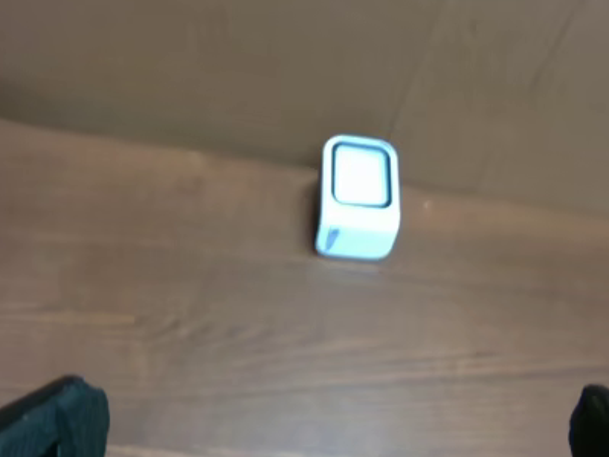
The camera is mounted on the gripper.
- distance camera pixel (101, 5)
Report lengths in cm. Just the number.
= 54.4
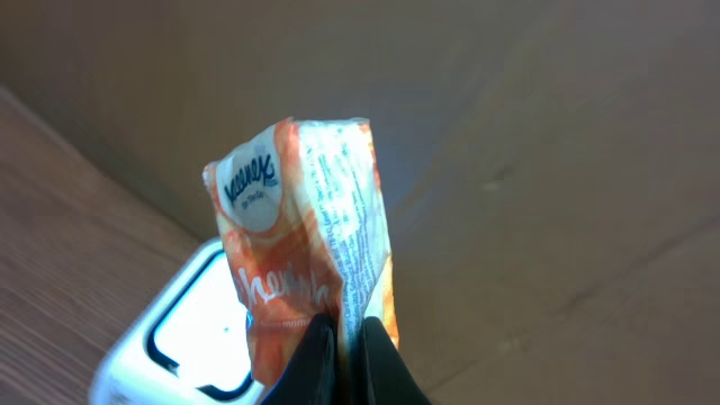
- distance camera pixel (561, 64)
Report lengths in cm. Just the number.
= 18.1
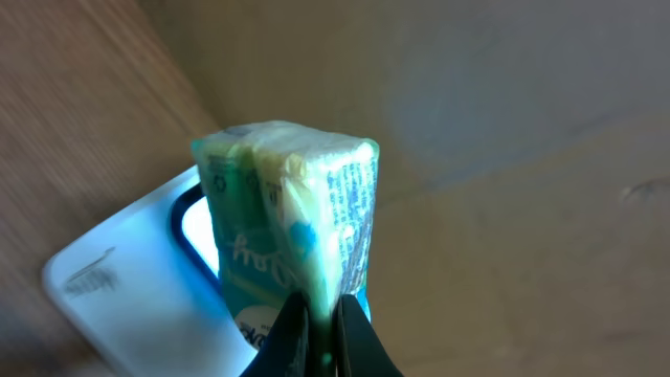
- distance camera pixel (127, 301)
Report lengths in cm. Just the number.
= 14.5
